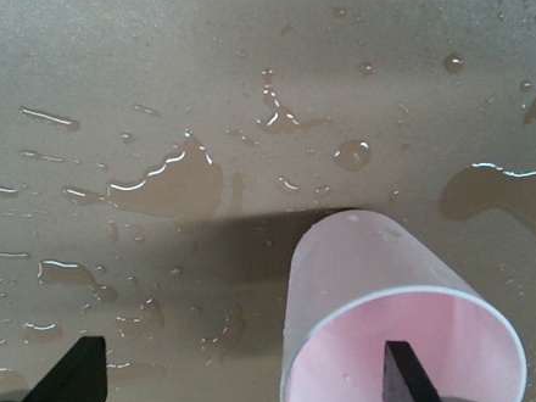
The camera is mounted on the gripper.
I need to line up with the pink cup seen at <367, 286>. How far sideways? Right by 0.04 m.
